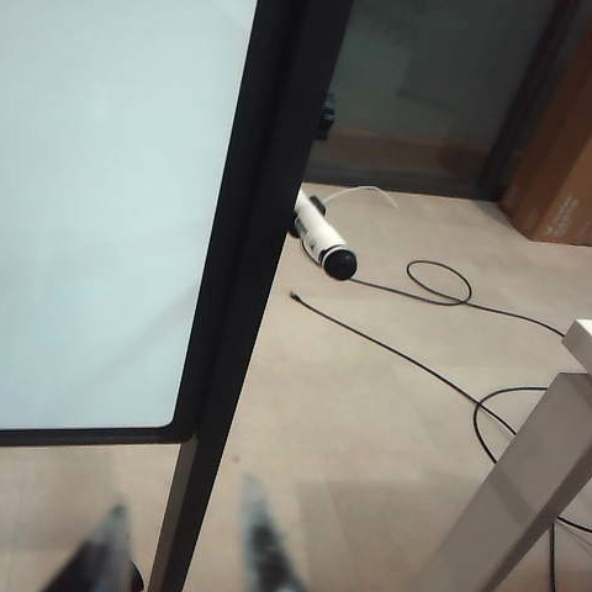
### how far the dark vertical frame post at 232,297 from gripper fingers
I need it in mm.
Around 212 mm to the dark vertical frame post at 232,297.

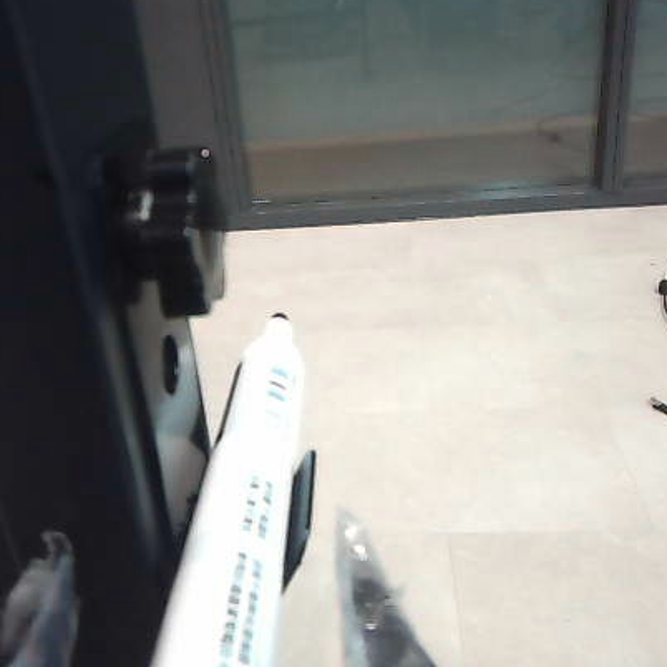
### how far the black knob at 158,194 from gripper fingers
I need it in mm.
Around 46 mm to the black knob at 158,194.

